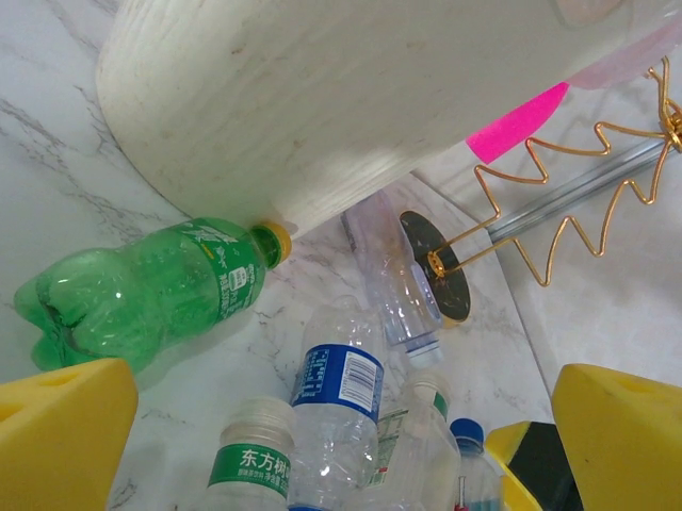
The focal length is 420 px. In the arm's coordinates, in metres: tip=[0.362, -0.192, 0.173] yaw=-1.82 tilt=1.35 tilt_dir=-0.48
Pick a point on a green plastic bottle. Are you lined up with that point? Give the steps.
Green plastic bottle: at (141, 297)
Going straight down, the gripper lands at: (78, 492)
Gap right in the picture ~ -0.022 m, after correcting for the viewing angle (in raw pixels, the point is right of the landing spot)
Gap up in the picture ~ 0.065 m
Picture right, in the arm's axes = (cos(yaw), sin(yaw)) = (cos(-1.82), sin(-1.82)) = (-0.247, -0.969)
Picture up, in the arm's axes = (-sin(yaw), cos(yaw)) = (0.969, -0.247)
Move = gap right * picture right + gap up * picture up = -0.022 * (-0.247, -0.969) + 0.065 * (0.969, -0.247) = (0.068, 0.005) m
New position = tip + move = (0.362, -0.192) + (0.068, 0.005) = (0.430, -0.187) m
Length of the move = sqrt(0.068**2 + 0.005**2) = 0.068 m
Lined up (within 0.02 m)? 0.068 >= 0.02, so no
